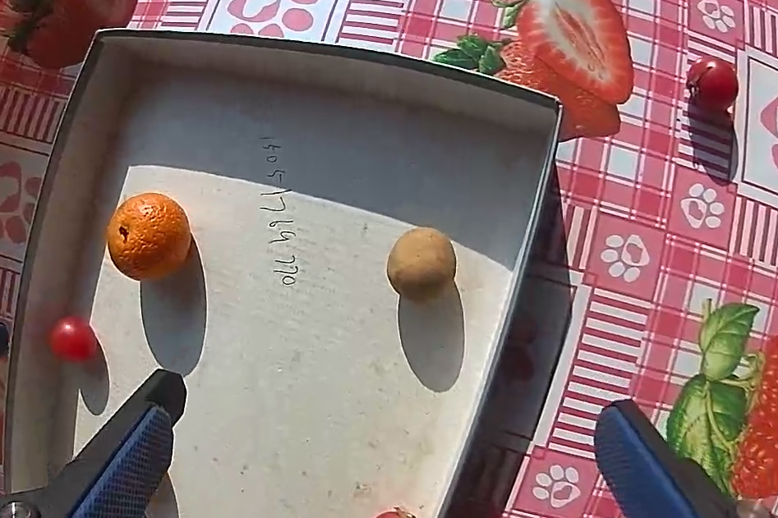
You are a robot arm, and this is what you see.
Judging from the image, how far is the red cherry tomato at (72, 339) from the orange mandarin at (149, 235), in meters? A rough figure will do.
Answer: 0.07 m
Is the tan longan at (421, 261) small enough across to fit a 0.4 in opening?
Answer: no
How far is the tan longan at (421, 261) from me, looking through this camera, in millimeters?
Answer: 167 mm
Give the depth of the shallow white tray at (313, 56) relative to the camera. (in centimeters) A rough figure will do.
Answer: 18 cm
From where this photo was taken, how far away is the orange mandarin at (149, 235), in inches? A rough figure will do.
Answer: 7 in
